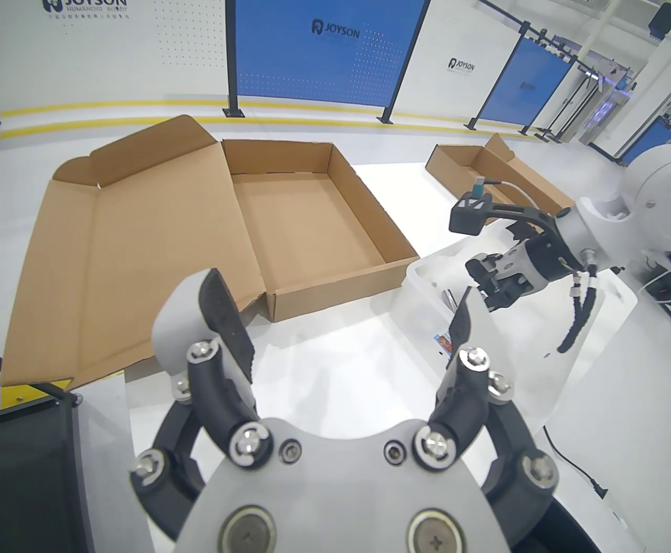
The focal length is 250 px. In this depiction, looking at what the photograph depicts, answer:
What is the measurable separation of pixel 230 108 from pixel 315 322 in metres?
2.102

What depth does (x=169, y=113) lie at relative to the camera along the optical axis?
63.30 inches

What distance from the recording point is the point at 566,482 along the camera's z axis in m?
0.820

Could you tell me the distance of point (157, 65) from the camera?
1439 millimetres

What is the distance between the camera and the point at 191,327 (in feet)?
0.279

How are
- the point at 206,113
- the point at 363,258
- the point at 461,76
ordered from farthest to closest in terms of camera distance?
the point at 461,76, the point at 206,113, the point at 363,258

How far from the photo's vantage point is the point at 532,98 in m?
3.032

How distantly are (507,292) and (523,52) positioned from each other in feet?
12.268

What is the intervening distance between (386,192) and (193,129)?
1.282 feet

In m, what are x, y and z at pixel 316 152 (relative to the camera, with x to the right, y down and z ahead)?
(-0.038, -0.255, 0.504)

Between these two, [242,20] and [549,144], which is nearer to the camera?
[242,20]

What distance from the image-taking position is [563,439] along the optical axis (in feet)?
3.086

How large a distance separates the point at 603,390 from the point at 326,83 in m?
2.701

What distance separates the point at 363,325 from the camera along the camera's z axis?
0.340 metres

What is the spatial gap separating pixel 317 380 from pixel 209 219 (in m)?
0.238

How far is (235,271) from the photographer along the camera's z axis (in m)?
0.273

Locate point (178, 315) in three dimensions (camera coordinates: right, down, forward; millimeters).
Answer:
(-55, 13, 86)

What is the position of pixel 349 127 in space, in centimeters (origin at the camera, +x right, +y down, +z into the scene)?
(12.6, -135.3, 221.6)

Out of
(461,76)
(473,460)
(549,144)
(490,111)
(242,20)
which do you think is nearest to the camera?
(473,460)

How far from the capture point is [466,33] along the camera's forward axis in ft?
6.856

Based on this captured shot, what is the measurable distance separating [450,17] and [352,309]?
2.909 meters

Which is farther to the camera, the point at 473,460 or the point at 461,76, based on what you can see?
the point at 461,76
